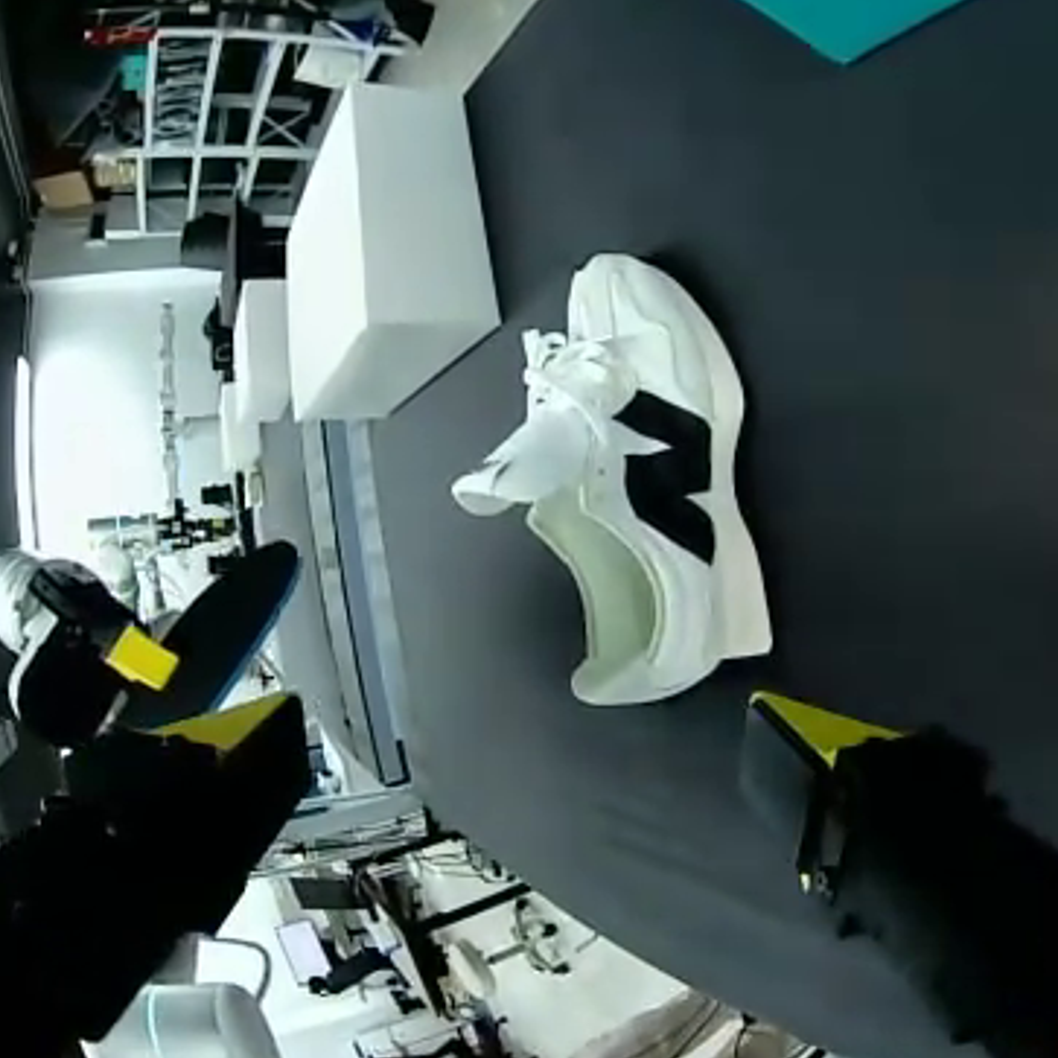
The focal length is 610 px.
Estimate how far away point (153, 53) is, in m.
2.174
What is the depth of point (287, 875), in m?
1.730
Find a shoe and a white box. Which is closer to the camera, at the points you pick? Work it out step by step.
Shoe: pixel (622, 450), depth: about 34.0 cm
White box: pixel (389, 252), depth: about 53.8 cm
Compare the depths: 34.0 < 53.8
Closer: shoe
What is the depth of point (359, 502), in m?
1.081
